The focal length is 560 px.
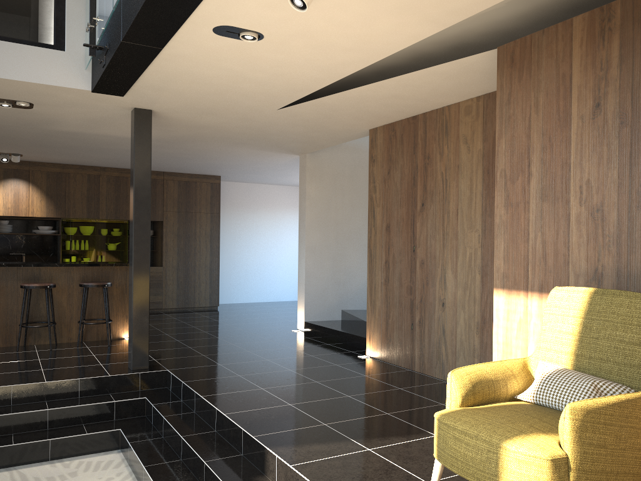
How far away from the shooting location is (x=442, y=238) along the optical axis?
5482 millimetres

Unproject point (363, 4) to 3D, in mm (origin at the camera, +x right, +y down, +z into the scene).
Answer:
(247, -1400, 3194)

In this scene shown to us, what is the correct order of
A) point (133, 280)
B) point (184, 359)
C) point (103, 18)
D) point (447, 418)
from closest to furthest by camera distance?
point (447, 418)
point (103, 18)
point (133, 280)
point (184, 359)

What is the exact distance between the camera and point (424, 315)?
570 cm

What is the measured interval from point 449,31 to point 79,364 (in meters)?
4.92

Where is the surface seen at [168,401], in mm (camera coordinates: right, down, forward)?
(-1432, 1443, 5236)

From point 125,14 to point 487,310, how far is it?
3.71 metres

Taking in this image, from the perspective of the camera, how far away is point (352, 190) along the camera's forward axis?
8.64 meters

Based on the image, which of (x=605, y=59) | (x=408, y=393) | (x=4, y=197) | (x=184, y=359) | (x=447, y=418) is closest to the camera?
(x=447, y=418)

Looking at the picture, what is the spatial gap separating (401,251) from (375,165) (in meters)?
1.11

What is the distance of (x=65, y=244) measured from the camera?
10208 mm

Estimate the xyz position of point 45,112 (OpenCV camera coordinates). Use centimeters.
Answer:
(-295, -145, 595)

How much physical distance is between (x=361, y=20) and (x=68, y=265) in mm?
5288

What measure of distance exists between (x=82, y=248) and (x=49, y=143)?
3.04 meters

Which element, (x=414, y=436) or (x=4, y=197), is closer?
(x=414, y=436)

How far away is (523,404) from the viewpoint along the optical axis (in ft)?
9.28

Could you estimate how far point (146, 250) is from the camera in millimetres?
5754

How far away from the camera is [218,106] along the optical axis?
5.58 meters

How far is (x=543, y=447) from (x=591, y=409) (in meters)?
0.25

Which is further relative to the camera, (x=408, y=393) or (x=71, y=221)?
(x=71, y=221)

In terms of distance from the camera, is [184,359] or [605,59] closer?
[605,59]

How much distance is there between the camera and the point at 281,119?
6128 millimetres

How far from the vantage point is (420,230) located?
5762mm
